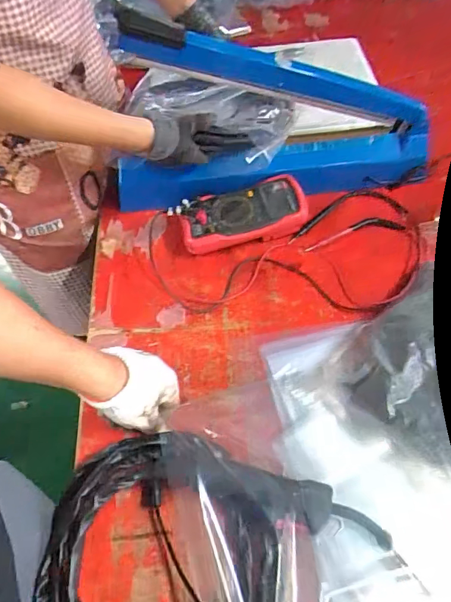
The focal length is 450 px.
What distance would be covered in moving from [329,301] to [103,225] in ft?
1.29

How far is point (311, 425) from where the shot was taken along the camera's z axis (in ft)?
1.83

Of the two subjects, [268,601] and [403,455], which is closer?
[268,601]

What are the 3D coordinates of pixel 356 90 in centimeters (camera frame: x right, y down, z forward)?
(19.5, -31.2, 66.8)

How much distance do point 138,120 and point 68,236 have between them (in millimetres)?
243

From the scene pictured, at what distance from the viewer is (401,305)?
61.3 cm

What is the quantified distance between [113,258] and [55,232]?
0.10 m

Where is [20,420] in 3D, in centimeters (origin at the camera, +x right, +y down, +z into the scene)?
(-62.0, 36.1, 136.1)

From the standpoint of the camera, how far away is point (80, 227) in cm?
74.4

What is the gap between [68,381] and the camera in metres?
0.44

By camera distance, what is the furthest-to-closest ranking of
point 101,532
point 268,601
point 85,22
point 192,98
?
point 192,98 → point 85,22 → point 101,532 → point 268,601

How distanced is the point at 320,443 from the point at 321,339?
0.15 metres

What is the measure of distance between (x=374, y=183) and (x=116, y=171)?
0.43m

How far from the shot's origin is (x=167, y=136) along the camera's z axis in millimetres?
616

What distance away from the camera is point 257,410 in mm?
580

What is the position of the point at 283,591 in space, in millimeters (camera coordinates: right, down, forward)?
(57, 287, 445)

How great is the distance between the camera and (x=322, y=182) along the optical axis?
77.2 cm

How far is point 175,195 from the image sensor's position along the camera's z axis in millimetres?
752

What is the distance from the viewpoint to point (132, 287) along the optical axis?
27.15 inches

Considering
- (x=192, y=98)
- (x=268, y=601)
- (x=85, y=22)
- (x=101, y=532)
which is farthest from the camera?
(x=192, y=98)

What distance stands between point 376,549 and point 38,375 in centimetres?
38.6
